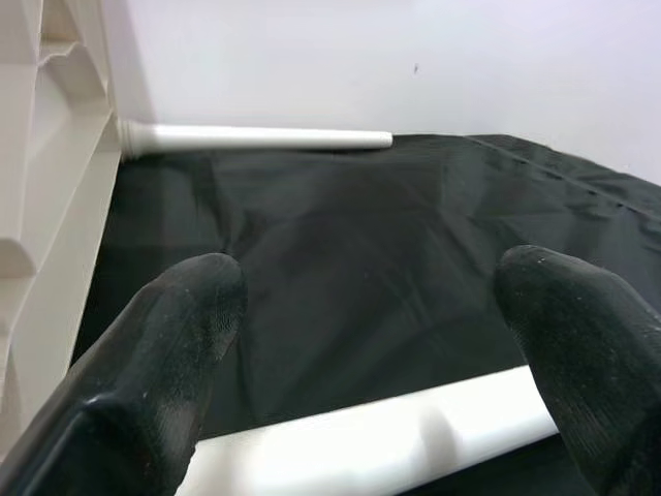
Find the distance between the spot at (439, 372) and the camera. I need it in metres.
0.229
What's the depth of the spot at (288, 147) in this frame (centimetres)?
56.2
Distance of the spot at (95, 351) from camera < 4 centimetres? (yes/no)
no
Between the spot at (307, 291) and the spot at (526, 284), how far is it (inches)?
8.4
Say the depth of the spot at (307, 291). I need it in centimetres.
29.0
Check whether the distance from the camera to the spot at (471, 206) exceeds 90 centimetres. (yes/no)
no
